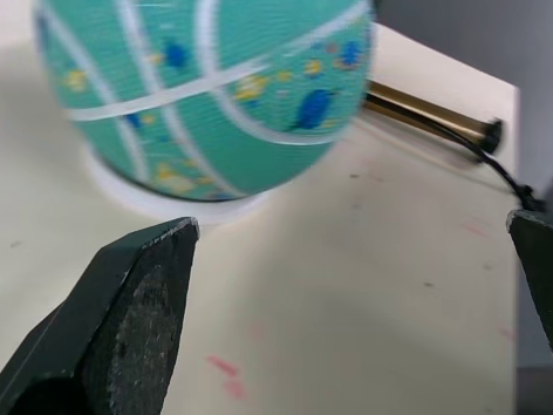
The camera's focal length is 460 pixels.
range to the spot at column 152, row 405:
0.076 m
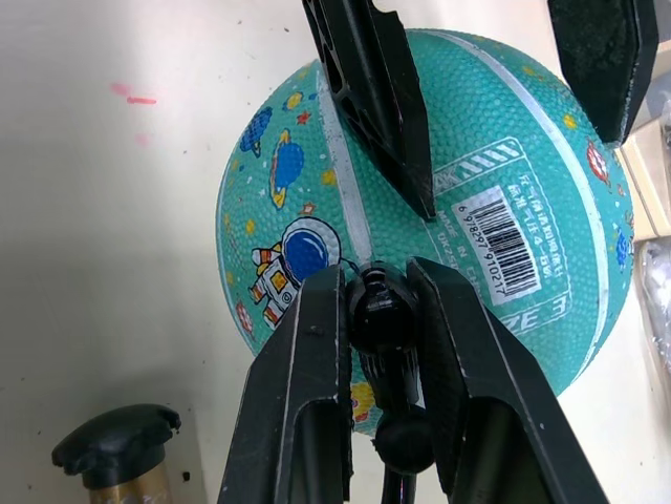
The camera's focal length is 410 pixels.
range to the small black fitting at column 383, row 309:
0.085 m
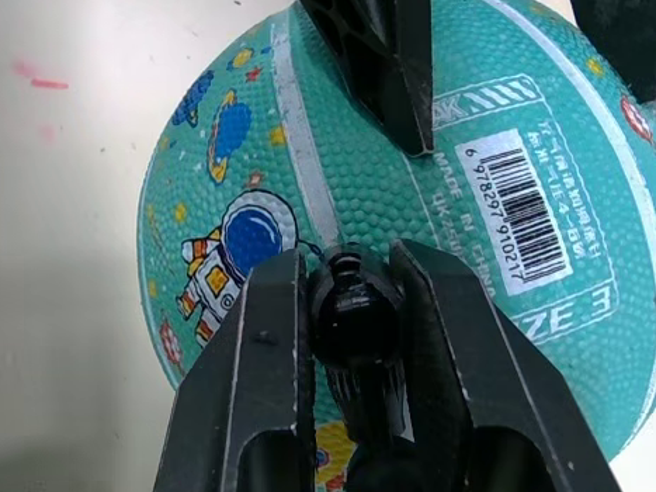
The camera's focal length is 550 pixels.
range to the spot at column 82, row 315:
0.184 m
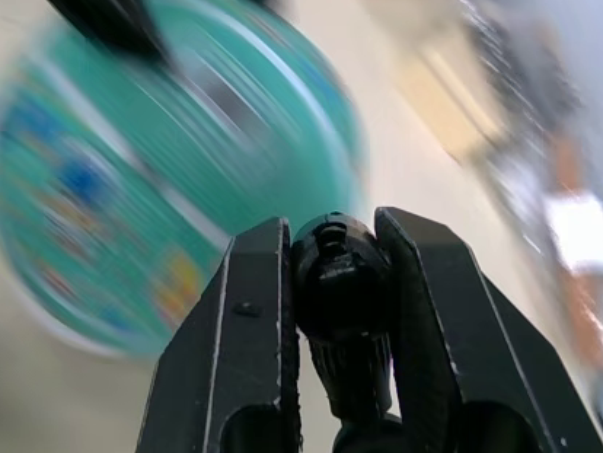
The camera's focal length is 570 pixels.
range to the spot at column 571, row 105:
0.603 m
